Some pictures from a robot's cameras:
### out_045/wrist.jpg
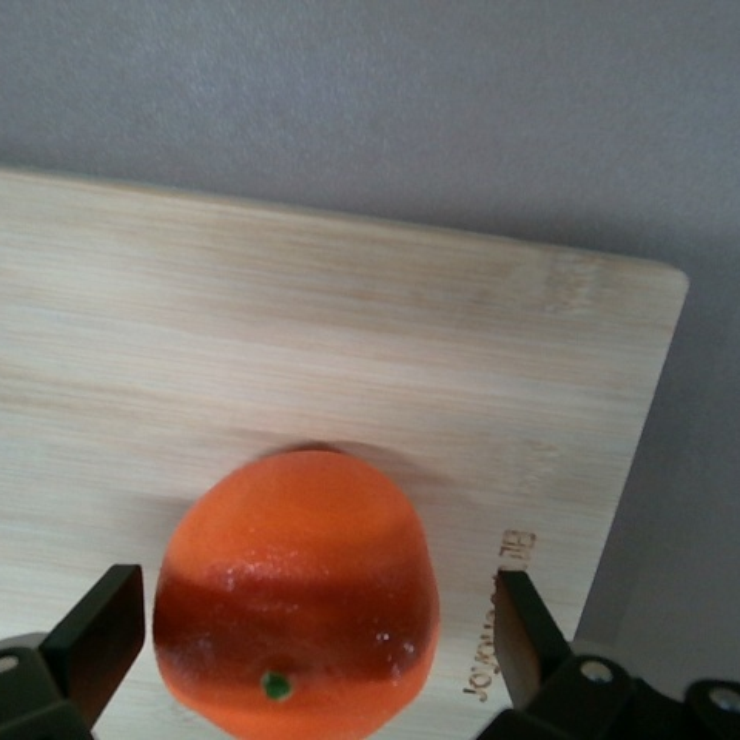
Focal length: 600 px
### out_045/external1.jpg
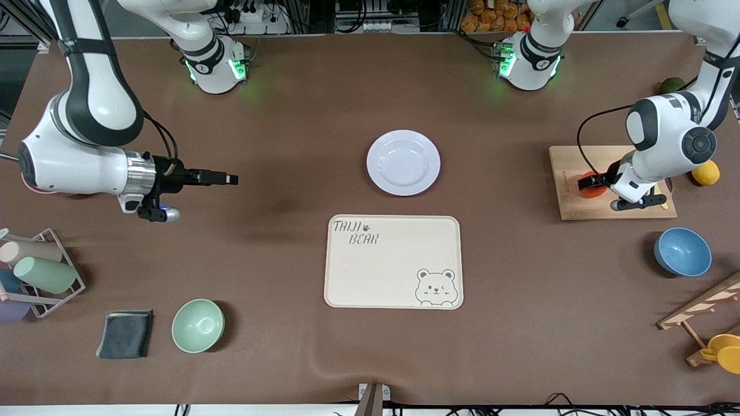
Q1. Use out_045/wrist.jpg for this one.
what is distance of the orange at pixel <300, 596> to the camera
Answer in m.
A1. 0.132

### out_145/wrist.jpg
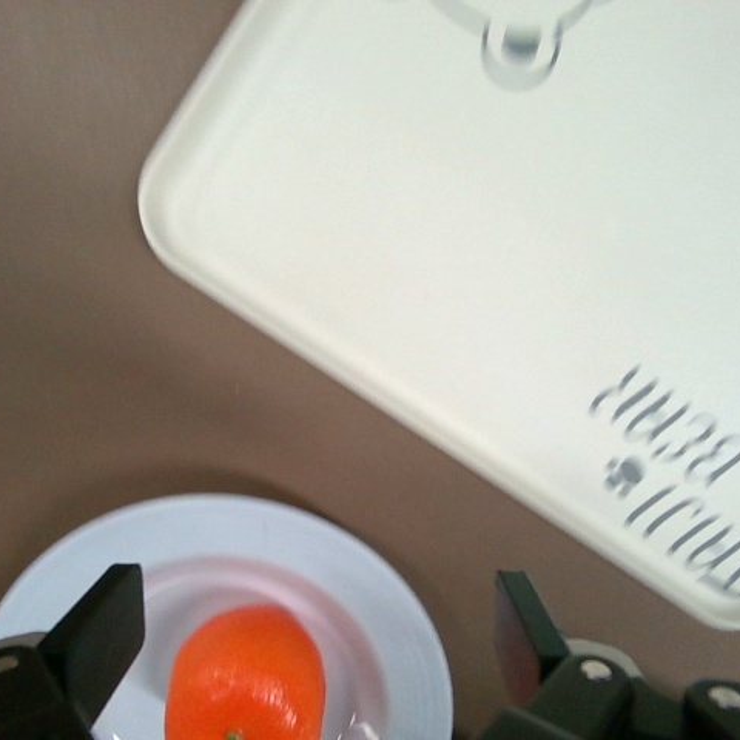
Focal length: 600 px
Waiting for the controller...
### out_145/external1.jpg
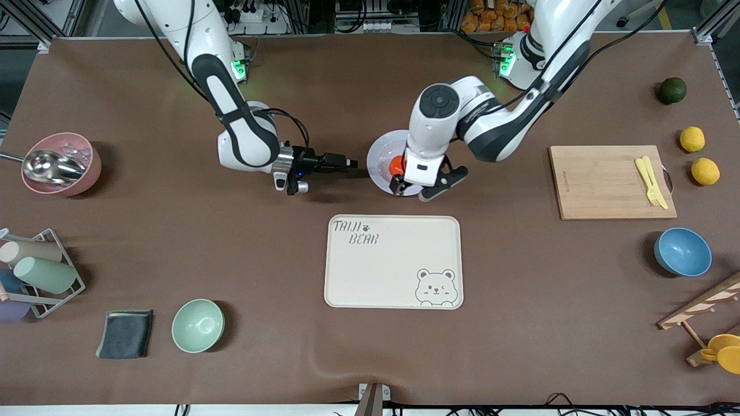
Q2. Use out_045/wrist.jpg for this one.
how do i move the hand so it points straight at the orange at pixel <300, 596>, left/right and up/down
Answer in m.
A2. 0.002 to the left, then 0.017 up

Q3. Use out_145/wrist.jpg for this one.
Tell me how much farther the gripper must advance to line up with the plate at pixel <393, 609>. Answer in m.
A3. 0.111

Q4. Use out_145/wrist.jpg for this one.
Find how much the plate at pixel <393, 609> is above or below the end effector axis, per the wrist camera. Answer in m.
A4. 0.057 down

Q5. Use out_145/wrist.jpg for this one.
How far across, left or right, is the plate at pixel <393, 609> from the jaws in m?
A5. 0.027 to the right

